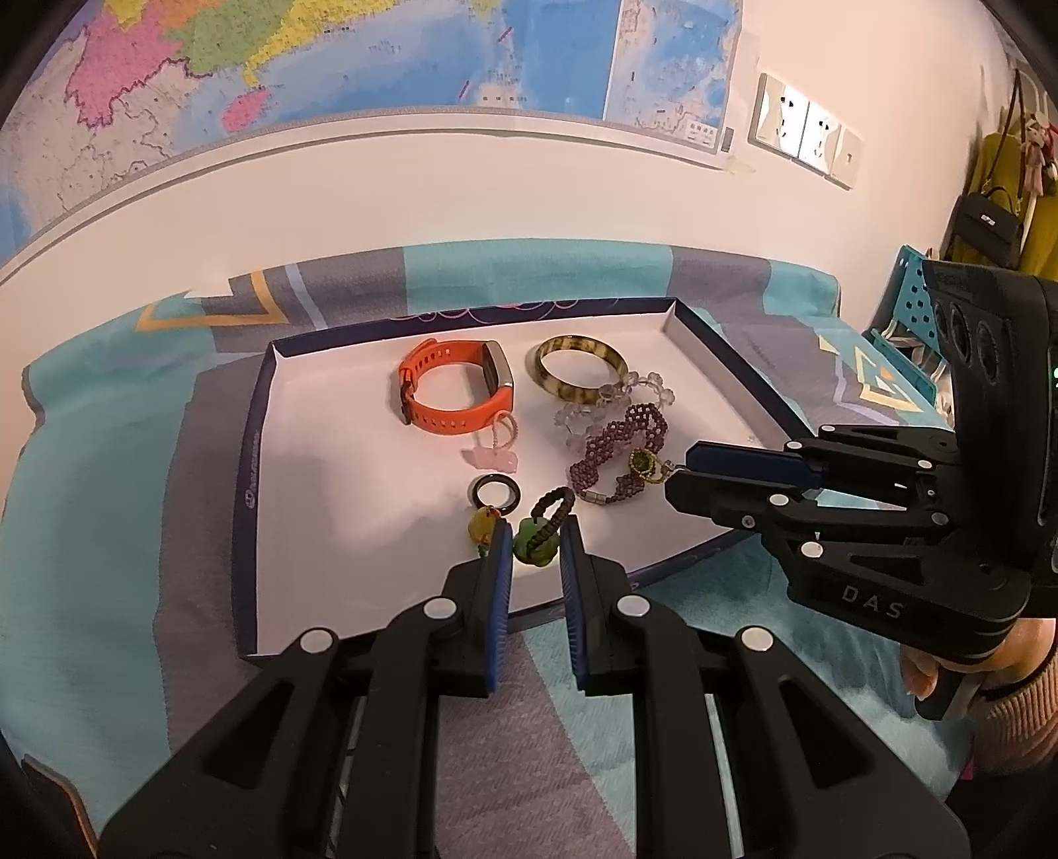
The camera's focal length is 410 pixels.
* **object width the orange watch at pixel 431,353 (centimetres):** 6.0
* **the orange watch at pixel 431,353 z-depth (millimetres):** 237
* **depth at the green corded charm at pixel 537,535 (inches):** 4.7
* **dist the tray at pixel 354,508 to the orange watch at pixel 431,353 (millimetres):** 106
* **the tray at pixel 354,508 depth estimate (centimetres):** 17.2
